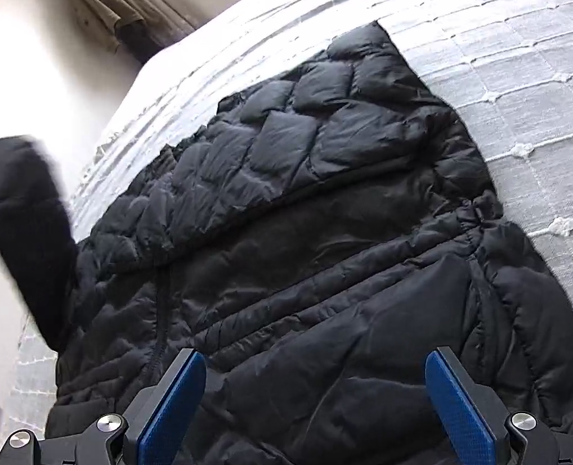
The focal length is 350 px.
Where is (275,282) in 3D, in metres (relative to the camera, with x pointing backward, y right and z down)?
(-0.247, -0.008, 0.036)

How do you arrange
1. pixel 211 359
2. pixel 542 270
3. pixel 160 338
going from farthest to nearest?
pixel 160 338
pixel 211 359
pixel 542 270

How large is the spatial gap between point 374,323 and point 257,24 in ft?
2.898

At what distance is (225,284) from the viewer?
10.73 inches

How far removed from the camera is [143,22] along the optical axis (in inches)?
71.16

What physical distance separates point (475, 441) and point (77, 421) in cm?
40.0

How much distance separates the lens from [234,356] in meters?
0.231

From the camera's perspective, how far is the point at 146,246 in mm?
346

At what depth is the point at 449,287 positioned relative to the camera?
0.146m

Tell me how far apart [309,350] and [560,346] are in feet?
0.411

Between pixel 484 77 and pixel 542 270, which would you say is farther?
pixel 484 77

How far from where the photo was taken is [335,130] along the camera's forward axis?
0.258 m

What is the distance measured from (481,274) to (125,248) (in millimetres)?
350

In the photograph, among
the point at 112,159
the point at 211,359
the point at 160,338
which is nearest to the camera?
the point at 211,359

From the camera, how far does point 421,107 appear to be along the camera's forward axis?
0.238m

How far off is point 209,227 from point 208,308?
70mm

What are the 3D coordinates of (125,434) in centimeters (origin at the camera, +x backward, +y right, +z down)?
(-6.8, -4.1, 4.9)

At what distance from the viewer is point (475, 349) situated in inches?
4.94

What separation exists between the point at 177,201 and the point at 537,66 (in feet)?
1.247

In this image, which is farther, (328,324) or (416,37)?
(416,37)

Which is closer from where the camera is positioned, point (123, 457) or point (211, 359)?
point (123, 457)

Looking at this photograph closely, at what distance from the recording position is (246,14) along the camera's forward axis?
963 millimetres

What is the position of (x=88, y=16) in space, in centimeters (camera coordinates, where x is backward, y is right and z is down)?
(-160.3, -128.3, -139.2)
